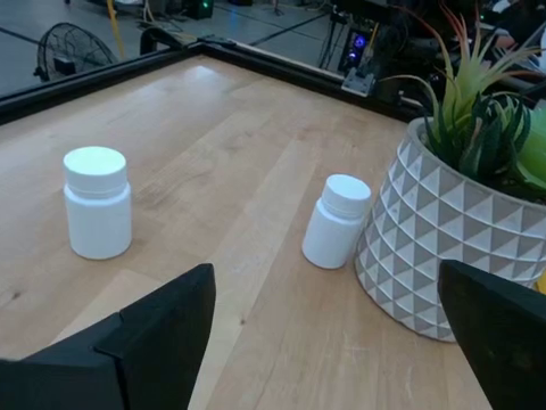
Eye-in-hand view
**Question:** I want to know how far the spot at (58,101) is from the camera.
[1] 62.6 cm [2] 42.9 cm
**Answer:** [2]

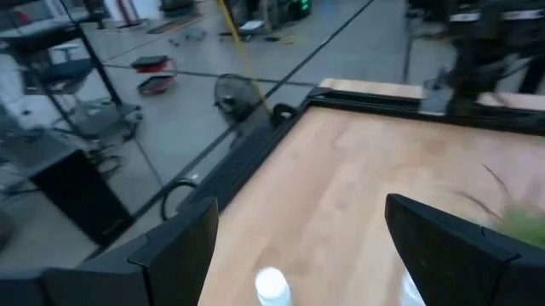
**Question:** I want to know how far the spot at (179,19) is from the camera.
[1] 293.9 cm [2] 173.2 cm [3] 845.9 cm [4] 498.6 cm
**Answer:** [4]

